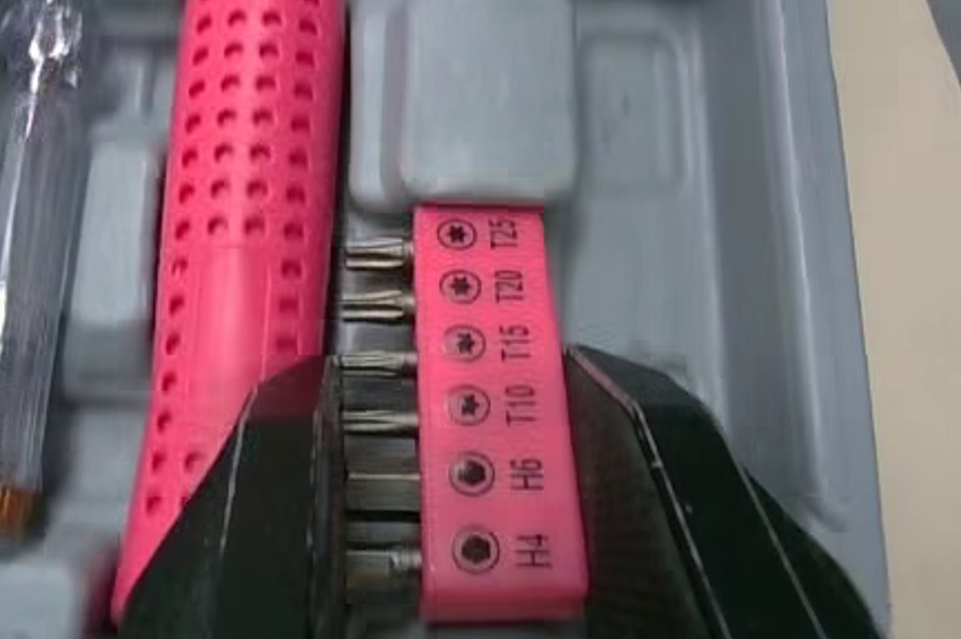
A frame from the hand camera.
true length of the pink bit holder ... 4.7 centimeters
width of the pink bit holder ... 1.6 centimeters
the pink bit holder to the hammer straight line ... 3.8 centimeters
camera range to the hammer ... 10.1 centimeters
